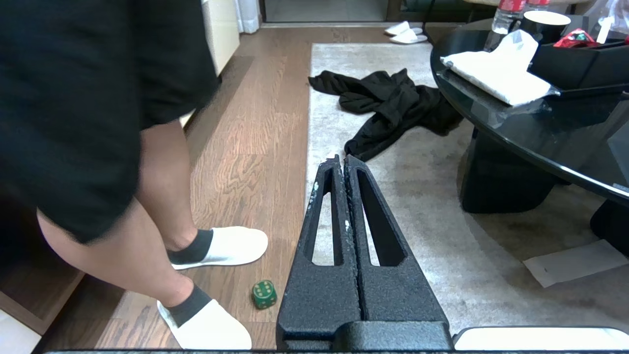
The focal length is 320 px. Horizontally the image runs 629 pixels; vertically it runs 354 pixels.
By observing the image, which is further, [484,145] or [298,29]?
[298,29]

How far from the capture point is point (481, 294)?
2.540 feet

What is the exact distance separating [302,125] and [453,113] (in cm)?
61.0

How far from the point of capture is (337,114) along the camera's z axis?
55.21 inches

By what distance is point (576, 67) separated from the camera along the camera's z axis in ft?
2.015

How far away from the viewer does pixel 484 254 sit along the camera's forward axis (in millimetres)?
854

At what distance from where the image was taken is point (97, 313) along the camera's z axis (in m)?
0.759

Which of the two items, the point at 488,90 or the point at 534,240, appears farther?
the point at 534,240

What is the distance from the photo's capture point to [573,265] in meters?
0.820

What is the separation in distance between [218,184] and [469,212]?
31.74 inches

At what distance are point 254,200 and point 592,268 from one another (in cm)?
94.7

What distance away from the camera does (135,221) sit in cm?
49.6

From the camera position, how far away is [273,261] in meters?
0.863

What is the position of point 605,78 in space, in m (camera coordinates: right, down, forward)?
(0.577, -0.203, 0.629)

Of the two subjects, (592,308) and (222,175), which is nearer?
(592,308)

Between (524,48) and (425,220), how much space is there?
0.506 metres

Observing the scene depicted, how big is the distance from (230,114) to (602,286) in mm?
1374

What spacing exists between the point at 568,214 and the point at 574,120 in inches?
19.99

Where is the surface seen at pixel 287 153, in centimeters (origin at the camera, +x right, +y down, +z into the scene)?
(-10.1, -10.6, 120.7)

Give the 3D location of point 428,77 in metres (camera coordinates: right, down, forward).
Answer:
(0.584, -0.531, 1.641)

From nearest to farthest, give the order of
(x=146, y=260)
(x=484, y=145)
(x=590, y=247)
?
(x=146, y=260), (x=484, y=145), (x=590, y=247)

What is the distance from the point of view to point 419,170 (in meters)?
1.109

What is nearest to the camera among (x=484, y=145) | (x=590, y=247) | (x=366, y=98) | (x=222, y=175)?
(x=484, y=145)
